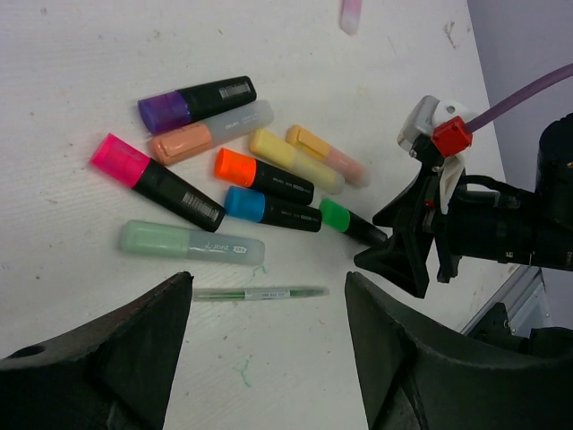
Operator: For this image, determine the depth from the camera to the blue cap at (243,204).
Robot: Approximately 297 mm.
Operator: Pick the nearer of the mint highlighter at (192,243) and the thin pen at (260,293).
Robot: The mint highlighter.
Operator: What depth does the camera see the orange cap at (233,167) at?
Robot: Approximately 294 mm.
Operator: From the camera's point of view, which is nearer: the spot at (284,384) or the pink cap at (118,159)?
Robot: The pink cap at (118,159).
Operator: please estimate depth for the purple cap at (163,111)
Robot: Approximately 261 mm.
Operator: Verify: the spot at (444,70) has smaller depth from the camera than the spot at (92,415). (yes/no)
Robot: No.
